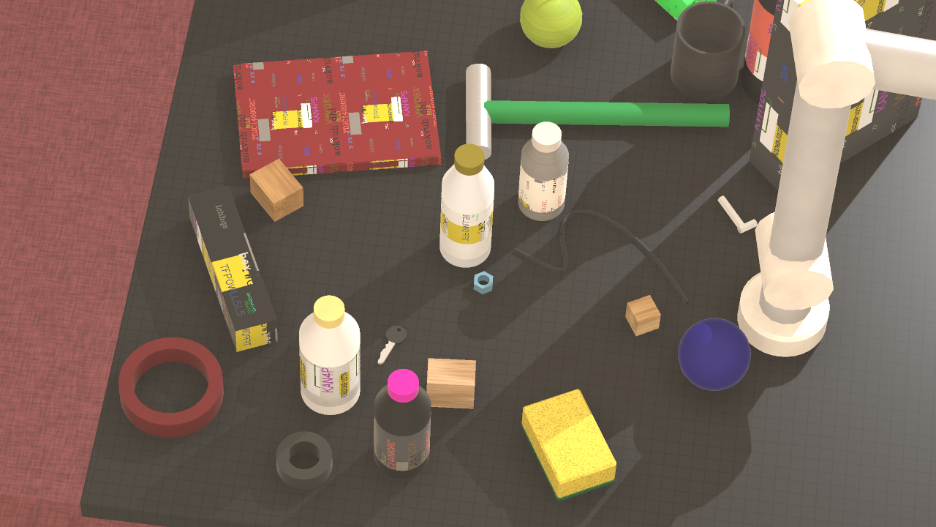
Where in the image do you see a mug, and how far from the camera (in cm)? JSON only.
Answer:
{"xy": [708, 50], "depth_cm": 332.1}

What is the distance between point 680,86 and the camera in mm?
3285

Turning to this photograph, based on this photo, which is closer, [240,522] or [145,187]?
[240,522]

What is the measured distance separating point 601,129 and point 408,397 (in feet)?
1.599

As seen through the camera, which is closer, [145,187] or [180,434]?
[180,434]

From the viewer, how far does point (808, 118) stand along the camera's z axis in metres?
2.809

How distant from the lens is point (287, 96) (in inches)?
128.21

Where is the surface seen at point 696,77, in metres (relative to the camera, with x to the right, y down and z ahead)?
(0.244, -0.198, 3.257)

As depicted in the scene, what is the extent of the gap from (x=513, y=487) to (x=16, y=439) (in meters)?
1.229

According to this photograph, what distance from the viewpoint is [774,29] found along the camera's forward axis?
3055 mm

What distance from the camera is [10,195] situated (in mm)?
4278

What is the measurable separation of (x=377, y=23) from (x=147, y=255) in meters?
0.391

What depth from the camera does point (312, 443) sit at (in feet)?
9.862

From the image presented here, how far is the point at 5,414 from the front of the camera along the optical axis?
4.073m

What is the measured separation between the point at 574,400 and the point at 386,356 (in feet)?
0.664

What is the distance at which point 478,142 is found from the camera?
10.541 feet

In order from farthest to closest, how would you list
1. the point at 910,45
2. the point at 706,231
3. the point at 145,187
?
1. the point at 145,187
2. the point at 706,231
3. the point at 910,45

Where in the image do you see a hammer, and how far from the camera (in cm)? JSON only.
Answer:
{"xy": [573, 111], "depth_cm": 324.3}

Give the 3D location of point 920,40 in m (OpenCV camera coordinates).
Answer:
(0.411, -0.202, 2.766)
